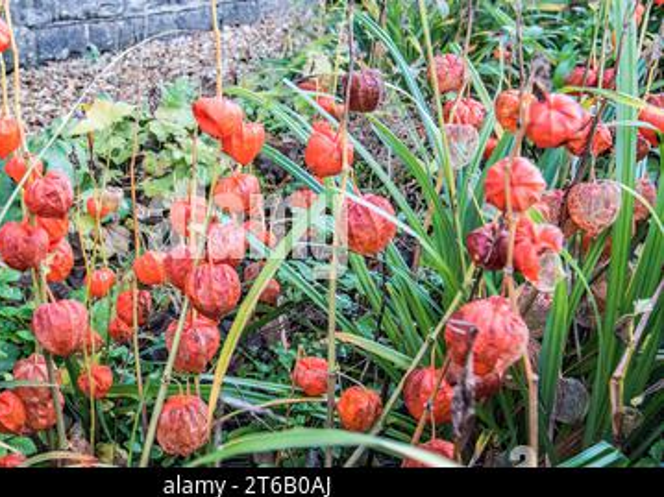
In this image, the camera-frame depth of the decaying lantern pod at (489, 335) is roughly 81.4 cm.
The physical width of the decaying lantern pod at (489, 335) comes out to 5.0 cm.
